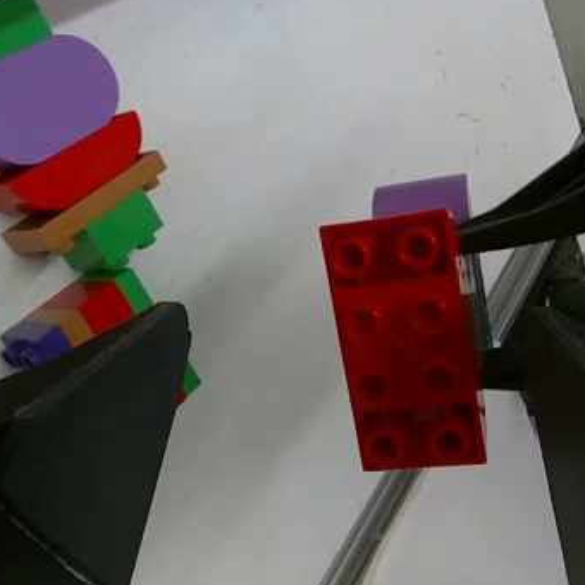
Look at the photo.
Operator: As seen from the camera, a string stretched from the gripper to the purple studded brick at column 36, row 100 would run in which direction, left or right?
Robot: Left.
Operator: Reading across the image the way English is read, which one comes earlier, the purple studded brick at column 36, row 100 or the smaller green brick at column 124, row 279?
Robot: The purple studded brick.
Operator: With y pointing up, when moving the mouse from the purple studded brick at column 36, row 100 to the smaller green brick at column 124, row 279, is the vertical offset negative or positive?
Robot: Negative.
Operator: After a vertical flip (top swapped with bottom), which half of the image would the smaller green brick at column 124, row 279 be in, right or left?
Robot: Left.
